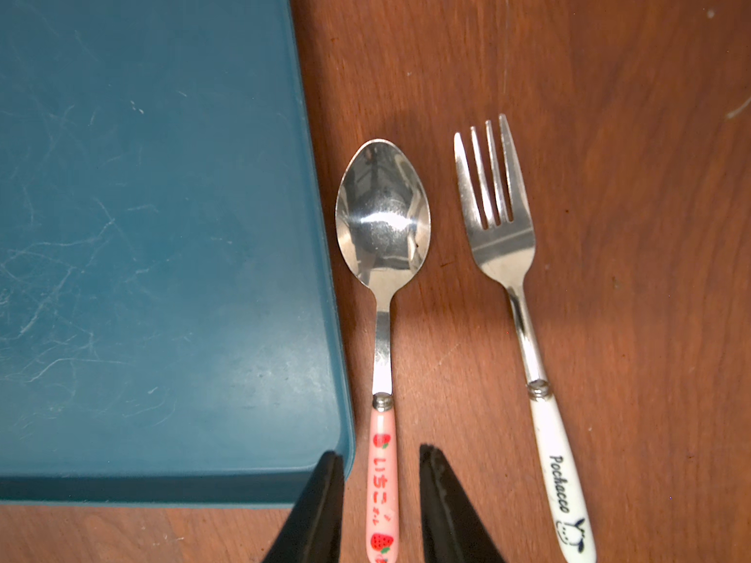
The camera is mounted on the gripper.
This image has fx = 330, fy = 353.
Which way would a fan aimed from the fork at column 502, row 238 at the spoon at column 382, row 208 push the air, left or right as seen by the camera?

Left.

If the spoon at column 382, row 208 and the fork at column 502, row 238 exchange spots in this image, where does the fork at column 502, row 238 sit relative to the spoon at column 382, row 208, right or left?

Left.

